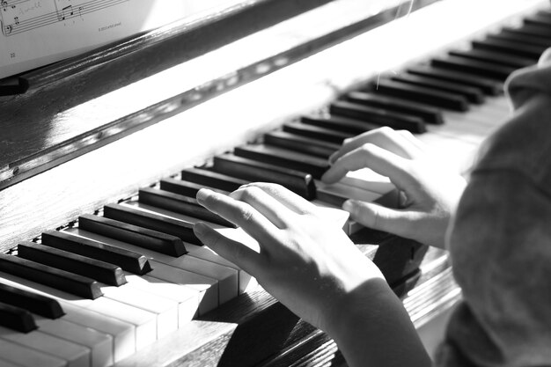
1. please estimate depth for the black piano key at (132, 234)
1029 millimetres
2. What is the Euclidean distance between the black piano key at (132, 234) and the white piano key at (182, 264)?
57 millimetres
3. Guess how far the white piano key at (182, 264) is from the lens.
994 millimetres
